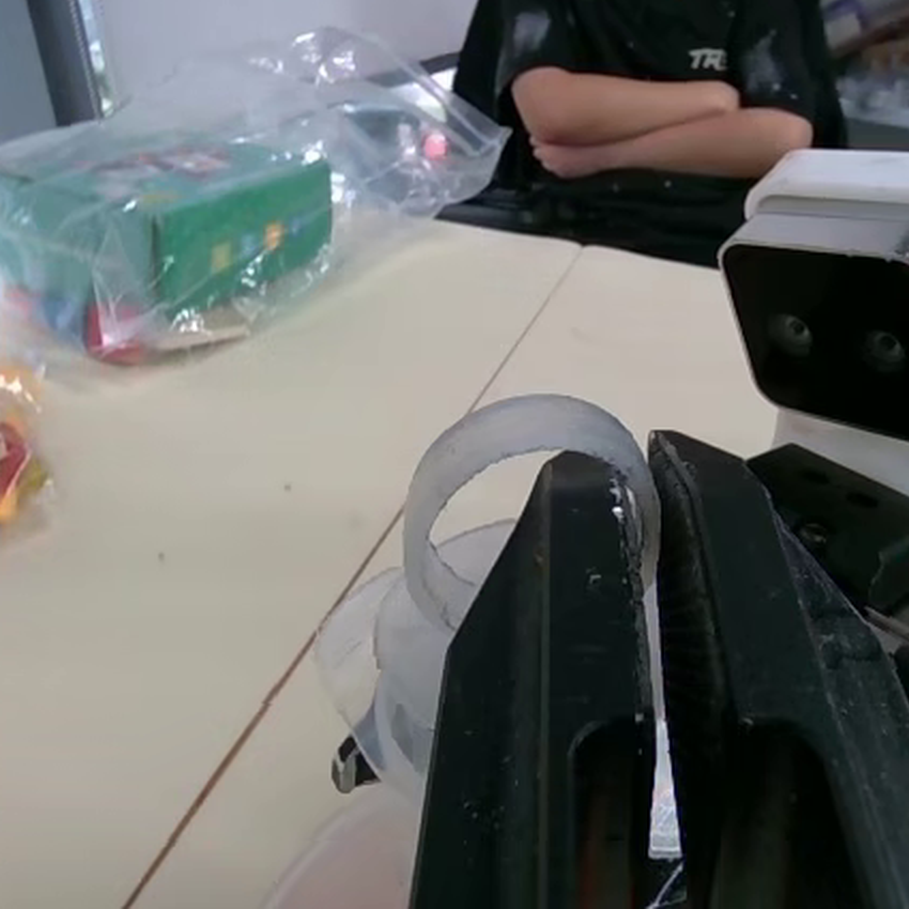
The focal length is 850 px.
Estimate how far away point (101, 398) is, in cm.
44.0
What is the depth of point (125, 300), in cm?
44.2
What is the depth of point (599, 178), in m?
1.06
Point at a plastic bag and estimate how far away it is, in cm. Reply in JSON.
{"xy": [148, 229], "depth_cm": 43.2}
